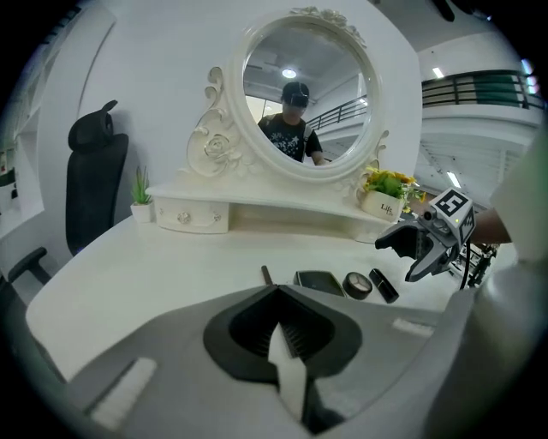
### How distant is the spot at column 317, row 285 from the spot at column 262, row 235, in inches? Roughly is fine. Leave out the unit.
7

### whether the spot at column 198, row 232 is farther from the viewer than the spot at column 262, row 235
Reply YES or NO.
NO

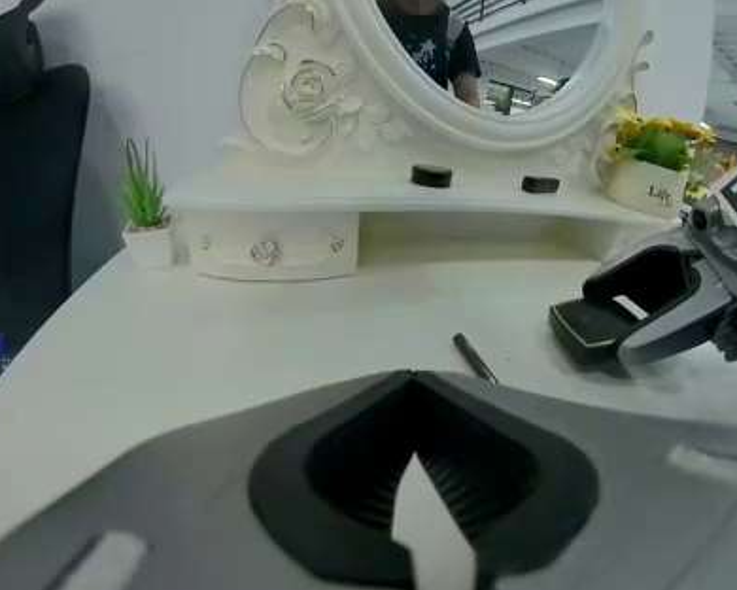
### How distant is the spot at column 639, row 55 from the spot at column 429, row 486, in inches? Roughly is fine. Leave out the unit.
26

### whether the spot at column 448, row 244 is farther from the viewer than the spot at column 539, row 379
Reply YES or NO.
YES

